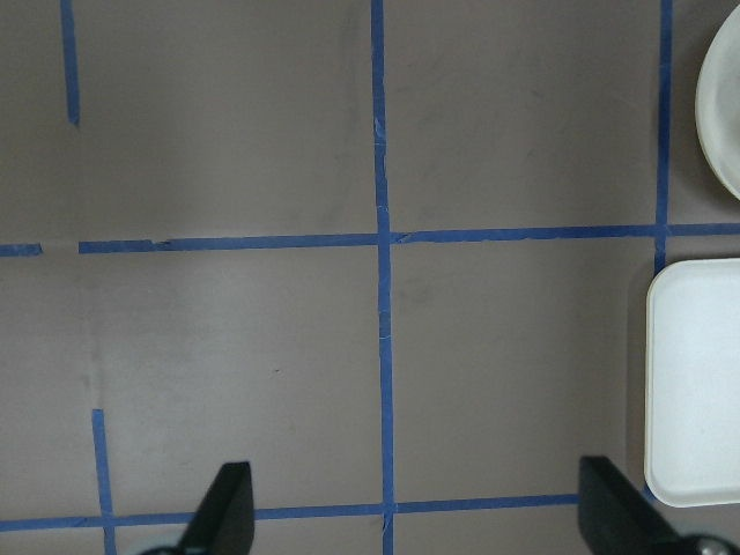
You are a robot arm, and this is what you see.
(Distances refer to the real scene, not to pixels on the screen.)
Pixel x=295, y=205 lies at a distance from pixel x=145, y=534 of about 12.6 inches.
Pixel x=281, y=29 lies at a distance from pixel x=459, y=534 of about 18.1 inches.
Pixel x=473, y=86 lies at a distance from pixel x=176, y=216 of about 10.4 inches.
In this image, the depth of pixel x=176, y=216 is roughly 17.4 inches.
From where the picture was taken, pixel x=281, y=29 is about 16.8 inches away.
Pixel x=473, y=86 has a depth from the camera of 17.3 inches.
